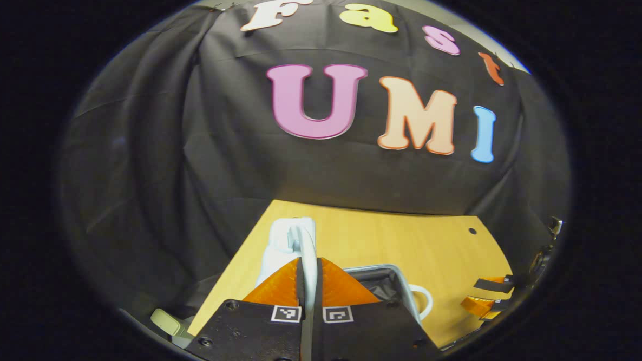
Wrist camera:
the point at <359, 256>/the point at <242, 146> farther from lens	the point at <242, 146>
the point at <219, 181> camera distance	28.6 inches
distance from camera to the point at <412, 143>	22.9 inches
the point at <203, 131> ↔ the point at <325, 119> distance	21.0 inches
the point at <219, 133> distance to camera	25.1 inches
